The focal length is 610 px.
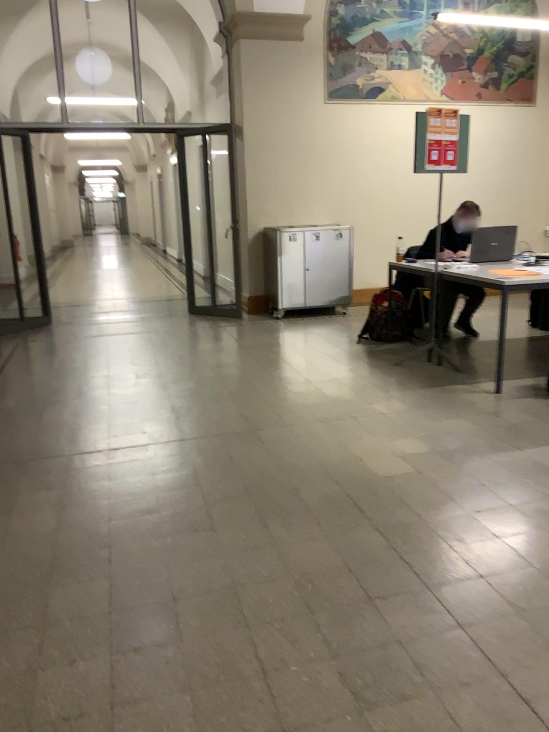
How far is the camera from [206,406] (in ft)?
12.6

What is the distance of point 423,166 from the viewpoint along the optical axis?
4262 millimetres

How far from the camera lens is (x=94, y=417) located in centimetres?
369

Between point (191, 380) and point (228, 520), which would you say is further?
point (191, 380)

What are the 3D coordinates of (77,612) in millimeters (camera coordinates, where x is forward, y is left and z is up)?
(1907, 614, -795)

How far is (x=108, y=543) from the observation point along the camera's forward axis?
2299mm

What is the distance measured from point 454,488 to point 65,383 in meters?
2.89

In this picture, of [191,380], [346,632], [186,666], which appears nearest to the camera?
[186,666]

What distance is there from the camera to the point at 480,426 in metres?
3.40

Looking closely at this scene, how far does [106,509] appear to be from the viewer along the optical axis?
8.42ft

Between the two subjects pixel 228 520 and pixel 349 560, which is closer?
pixel 349 560

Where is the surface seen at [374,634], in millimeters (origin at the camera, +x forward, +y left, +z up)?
(1766, -293, -802)

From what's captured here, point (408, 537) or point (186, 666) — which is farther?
point (408, 537)

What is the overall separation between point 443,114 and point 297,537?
3.32m

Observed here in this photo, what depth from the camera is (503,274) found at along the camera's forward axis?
4.08m

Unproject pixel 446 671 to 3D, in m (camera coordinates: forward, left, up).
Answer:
(1.62, -0.46, -0.83)

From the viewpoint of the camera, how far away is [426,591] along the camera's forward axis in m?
1.95

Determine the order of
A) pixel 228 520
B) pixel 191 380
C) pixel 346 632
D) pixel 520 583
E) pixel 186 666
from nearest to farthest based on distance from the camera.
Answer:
pixel 186 666 < pixel 346 632 < pixel 520 583 < pixel 228 520 < pixel 191 380

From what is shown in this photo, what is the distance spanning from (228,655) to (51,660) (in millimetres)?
497

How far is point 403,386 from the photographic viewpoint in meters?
4.12

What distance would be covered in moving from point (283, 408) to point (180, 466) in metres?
0.96

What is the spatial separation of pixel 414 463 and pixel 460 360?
1.95m

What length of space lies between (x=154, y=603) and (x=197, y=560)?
262 mm
